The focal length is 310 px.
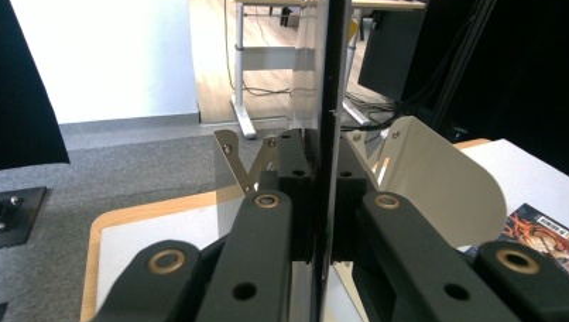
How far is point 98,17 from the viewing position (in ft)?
4.244

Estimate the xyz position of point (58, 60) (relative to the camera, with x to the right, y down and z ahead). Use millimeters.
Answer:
(-982, -439, 1332)

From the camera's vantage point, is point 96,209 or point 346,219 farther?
point 96,209

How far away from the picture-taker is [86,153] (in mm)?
1500

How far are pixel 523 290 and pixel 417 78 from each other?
200.7 centimetres

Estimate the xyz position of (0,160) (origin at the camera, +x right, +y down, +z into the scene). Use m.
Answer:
(-0.994, -0.003, 1.079)

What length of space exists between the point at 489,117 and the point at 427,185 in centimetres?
152.6

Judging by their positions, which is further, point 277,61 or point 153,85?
point 277,61

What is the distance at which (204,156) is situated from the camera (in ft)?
5.173

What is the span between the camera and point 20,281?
3.178 feet

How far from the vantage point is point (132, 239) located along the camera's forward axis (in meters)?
0.373

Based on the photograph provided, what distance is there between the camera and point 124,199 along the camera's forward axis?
1.283 meters

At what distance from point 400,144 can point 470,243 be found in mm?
123

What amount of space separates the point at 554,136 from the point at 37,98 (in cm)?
195.6

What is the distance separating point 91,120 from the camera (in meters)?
1.550

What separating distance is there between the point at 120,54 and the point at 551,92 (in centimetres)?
189.0

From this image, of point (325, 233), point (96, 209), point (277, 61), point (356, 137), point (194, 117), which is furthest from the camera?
point (277, 61)

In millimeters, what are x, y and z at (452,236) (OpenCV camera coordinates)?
(165, 74, 297)

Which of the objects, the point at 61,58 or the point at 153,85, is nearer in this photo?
the point at 61,58

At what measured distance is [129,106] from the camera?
5.203 ft

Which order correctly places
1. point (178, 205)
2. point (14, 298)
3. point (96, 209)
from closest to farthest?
point (178, 205) → point (14, 298) → point (96, 209)

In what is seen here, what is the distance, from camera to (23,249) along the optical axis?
1.057 metres

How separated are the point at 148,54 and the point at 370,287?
5.367ft
